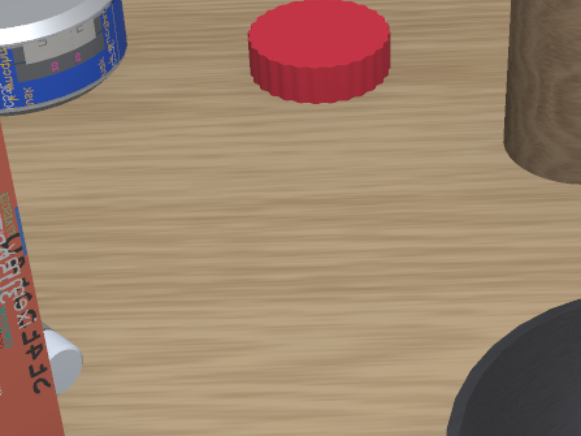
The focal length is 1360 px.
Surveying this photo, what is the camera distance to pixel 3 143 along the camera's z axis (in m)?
0.28

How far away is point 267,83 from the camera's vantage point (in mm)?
493

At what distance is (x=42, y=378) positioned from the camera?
1.027ft

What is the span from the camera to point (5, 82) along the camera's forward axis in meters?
0.48

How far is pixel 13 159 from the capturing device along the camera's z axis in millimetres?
467

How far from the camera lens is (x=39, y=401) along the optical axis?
316 mm

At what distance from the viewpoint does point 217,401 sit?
0.37 m

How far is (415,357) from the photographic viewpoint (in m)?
0.38
